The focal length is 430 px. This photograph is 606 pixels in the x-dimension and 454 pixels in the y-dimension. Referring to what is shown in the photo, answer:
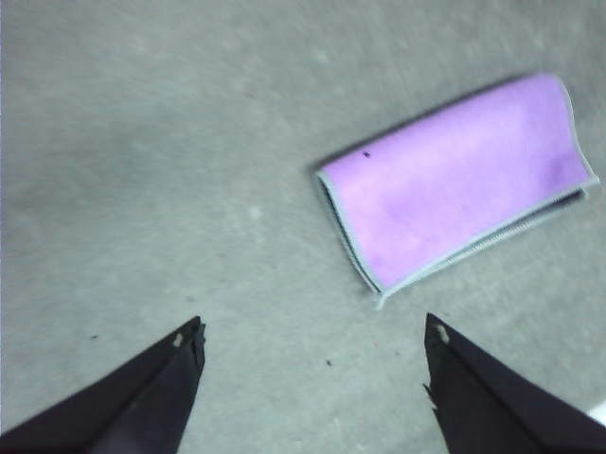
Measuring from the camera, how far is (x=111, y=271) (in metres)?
0.331

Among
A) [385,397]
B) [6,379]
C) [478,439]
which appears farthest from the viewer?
[385,397]

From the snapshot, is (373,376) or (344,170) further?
(373,376)

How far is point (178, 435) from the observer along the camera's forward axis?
0.105 meters

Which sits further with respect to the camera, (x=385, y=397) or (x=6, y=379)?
(x=385, y=397)

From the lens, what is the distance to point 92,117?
1.093 feet

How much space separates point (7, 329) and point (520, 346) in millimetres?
423

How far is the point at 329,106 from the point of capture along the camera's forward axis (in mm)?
372

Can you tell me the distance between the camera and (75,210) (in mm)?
328

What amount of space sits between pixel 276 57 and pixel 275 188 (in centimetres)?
11.2

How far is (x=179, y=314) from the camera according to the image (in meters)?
0.339

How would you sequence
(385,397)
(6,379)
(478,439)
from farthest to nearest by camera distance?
(385,397) > (6,379) > (478,439)

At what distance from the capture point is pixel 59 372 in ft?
1.050

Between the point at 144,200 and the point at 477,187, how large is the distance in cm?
28.2

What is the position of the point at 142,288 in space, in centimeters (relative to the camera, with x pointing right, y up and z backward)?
(-13.4, -4.8, -33.5)

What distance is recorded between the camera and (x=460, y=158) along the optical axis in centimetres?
37.6

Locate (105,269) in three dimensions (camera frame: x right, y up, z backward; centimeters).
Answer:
(-16.0, -3.3, -33.0)

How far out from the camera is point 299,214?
1.188ft

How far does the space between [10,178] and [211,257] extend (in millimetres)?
157

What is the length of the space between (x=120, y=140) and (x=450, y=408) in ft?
1.036

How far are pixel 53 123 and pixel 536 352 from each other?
45.4 centimetres

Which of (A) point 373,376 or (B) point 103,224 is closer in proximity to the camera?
(B) point 103,224

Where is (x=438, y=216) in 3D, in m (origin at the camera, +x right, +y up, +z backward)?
(0.108, 0.009, -0.374)
